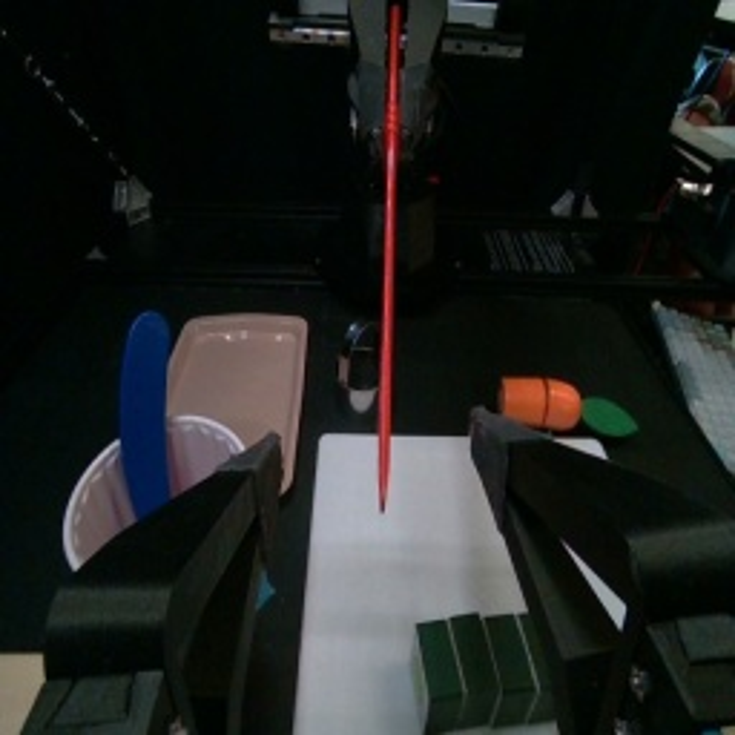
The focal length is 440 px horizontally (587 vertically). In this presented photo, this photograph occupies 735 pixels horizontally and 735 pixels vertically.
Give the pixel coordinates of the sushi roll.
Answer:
(486, 667)

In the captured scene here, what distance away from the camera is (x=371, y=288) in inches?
25.09
